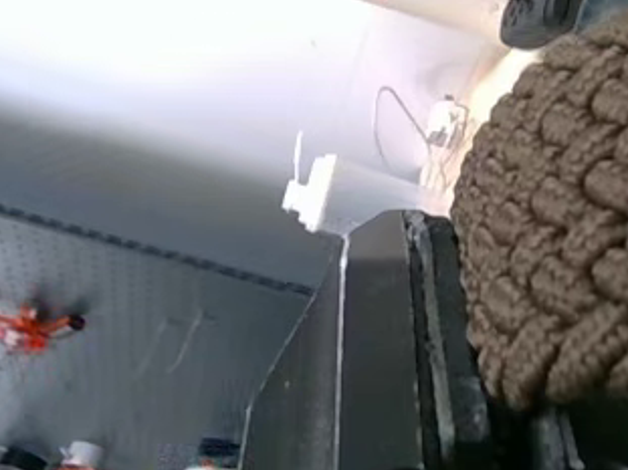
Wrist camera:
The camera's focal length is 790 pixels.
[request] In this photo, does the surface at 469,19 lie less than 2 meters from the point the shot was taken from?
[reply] Yes
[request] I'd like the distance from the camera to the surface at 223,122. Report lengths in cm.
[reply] 104.0 centimeters
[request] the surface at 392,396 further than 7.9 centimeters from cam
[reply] No
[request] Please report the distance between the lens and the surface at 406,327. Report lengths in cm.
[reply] 6.6 centimeters
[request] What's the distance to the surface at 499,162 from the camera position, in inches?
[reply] 2.6 inches
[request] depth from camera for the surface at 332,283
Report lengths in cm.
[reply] 7.3 centimeters
